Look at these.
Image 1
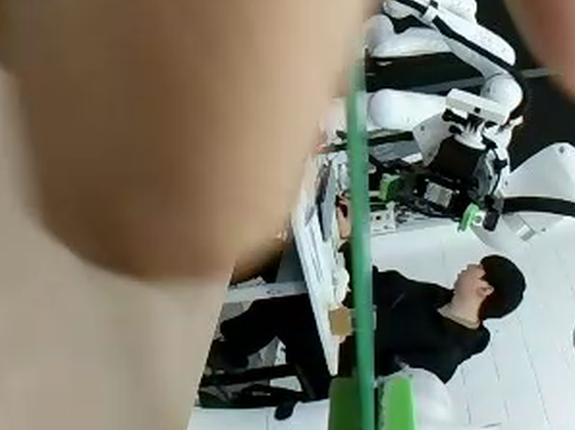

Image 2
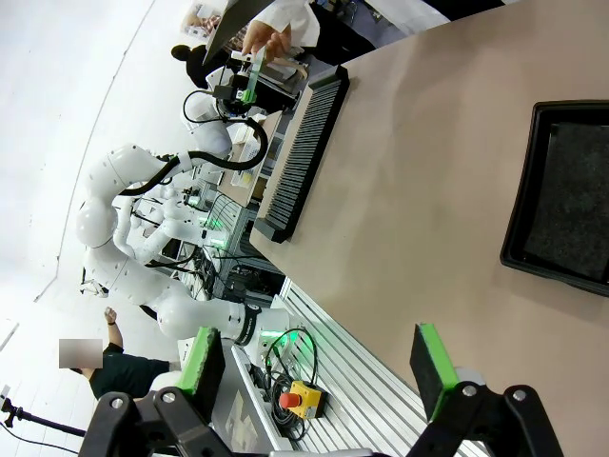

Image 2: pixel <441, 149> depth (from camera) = 48.0 cm
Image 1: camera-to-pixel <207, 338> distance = 76.6 cm
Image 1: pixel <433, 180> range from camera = 79.8 cm
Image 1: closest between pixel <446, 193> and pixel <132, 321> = pixel <132, 321>
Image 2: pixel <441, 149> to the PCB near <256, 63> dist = 46.2 cm
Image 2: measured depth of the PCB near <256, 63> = 69.9 cm
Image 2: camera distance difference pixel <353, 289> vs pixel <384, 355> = 11.5 cm
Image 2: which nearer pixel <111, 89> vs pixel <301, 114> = pixel <301, 114>
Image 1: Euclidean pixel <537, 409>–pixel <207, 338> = 312.8 cm
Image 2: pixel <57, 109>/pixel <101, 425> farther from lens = pixel <57, 109>
